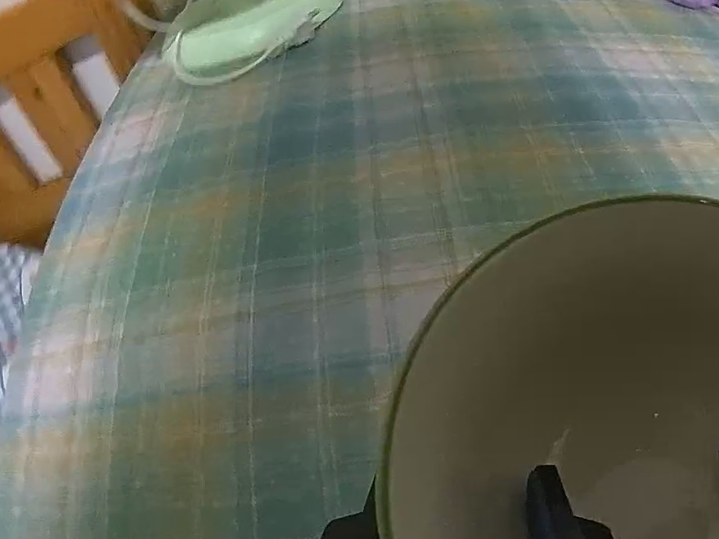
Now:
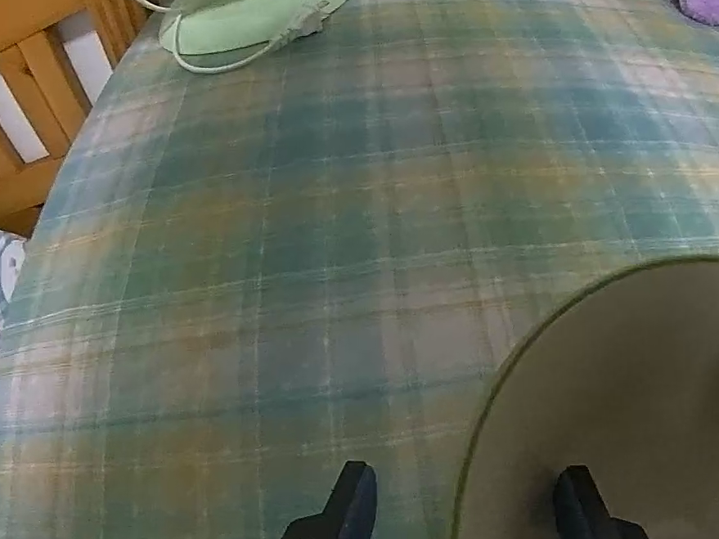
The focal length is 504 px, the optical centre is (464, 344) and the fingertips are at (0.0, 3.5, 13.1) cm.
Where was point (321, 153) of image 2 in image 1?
[312, 150]
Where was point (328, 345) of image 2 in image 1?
[316, 322]
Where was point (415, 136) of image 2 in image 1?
[400, 129]
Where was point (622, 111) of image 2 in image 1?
[603, 94]
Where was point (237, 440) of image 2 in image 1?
[232, 413]
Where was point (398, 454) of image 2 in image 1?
[378, 418]
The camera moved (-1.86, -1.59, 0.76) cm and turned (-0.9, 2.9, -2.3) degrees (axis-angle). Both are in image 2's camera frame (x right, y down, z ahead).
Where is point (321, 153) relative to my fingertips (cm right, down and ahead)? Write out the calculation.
In image 1: (312, 150)
Lens distortion: too large to triangulate
Depth by eye ~ 24.9 cm
Right of the camera ~ -7.7 cm
Down from the camera ~ -10.2 cm
From the fingertips = (right, down, depth) - fingertips = (-7.7, -10.2, 24.9) - (0.0, 3.5, 13.1) = (-7.7, -13.7, 11.8) cm
Between the fingers? no
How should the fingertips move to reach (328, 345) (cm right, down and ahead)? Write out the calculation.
In image 1: (316, 322)
Lens distortion: small
Without the rotation = (316, 322) rotated by (0.9, -2.9, 2.3) degrees = (289, 307)
Disparity in x = 289 - 328 = -39 px
Pixels from centre = 289 - 464 = -175 px
Depth = (focal length * move right - pixels from centre * move ahead) / disparity = (504 * (-1.86) - (-175) * 0.76) / (-39) = (-937.44 - (-133)) / (-39) = -804.44 / (-39) = 20.6 cm
Right of the camera ~ -5.7 cm
Down from the camera ~ 0.1 cm
From the fingertips = (right, down, depth) - fingertips = (-5.7, 0.1, 20.6) - (0.0, 3.5, 13.1) = (-5.7, -3.4, 7.5) cm
Between the fingers? no
